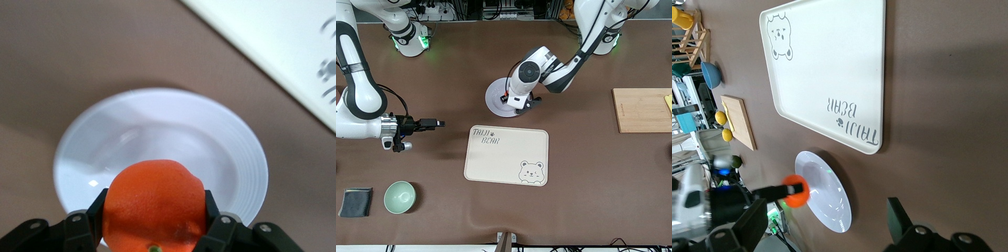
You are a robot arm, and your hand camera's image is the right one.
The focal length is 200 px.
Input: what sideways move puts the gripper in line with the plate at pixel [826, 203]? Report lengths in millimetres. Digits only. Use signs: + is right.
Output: -25
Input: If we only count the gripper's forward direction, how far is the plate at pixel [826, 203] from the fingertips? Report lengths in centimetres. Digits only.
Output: 36.0
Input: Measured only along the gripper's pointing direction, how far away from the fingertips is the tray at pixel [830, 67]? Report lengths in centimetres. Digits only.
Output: 23.6
